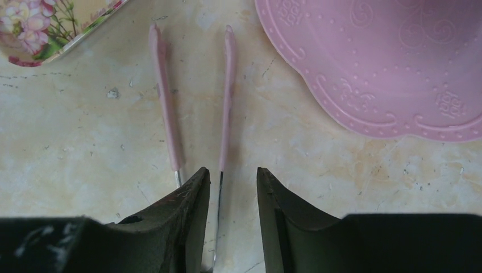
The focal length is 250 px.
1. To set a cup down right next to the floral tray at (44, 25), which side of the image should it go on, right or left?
Left.
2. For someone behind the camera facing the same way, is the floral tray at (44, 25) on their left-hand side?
Yes.
